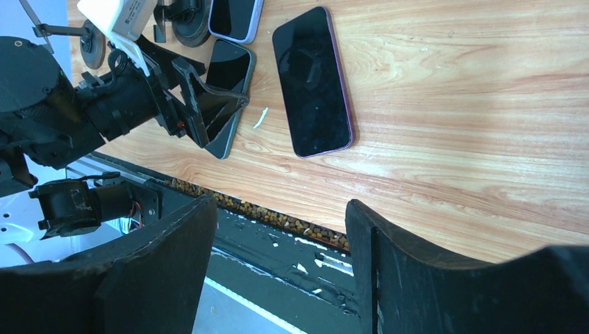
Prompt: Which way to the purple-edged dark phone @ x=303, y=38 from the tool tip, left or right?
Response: right

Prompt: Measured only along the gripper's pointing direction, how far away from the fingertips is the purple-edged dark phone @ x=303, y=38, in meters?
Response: That'd be 0.218 m.

